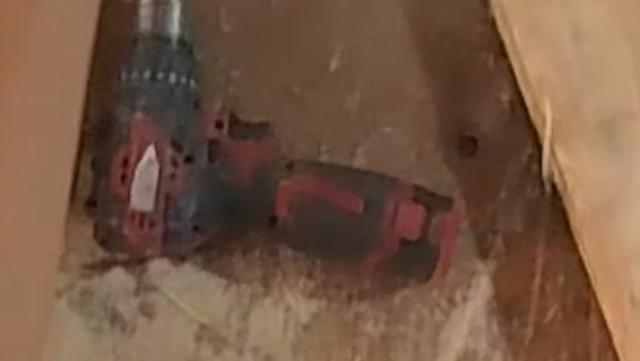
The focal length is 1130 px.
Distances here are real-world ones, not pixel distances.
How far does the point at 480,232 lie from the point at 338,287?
0.09 m

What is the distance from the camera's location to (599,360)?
2.081 ft

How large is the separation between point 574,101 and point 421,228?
112mm

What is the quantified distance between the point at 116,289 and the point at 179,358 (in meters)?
0.05

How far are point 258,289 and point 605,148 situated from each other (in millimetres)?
203

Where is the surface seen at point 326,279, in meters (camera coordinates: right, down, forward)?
(0.003, 0.055, 0.636)

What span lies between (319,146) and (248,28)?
0.08 meters

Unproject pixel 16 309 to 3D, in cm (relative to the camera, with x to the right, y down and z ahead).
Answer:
(-11.4, 4.8, 41.8)

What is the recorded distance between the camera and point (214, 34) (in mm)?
643

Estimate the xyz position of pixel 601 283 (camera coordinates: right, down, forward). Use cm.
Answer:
(14.8, 5.4, 61.2)

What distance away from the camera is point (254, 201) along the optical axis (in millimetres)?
597

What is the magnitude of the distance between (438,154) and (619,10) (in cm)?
12.5

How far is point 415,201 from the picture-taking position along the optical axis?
1.948 ft

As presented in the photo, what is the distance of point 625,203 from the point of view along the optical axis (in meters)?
0.61

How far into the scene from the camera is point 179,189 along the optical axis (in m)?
0.59

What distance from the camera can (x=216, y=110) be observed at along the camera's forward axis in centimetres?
60.5

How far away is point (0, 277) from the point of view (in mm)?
414

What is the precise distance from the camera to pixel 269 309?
24.88 inches
